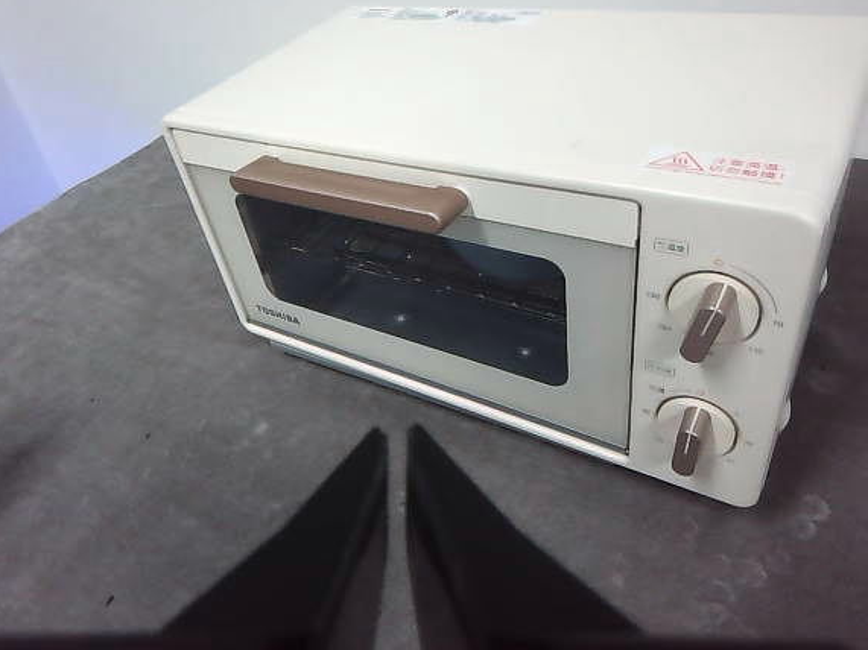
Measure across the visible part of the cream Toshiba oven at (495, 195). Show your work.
True span ≈ 26.5 cm
Endpoints: (450, 405), (535, 11)
Apparent span = √((535 − 450)² + (405 − 11)²) = 403 px
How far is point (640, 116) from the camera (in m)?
0.320
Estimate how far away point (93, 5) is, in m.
0.916
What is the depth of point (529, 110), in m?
0.344
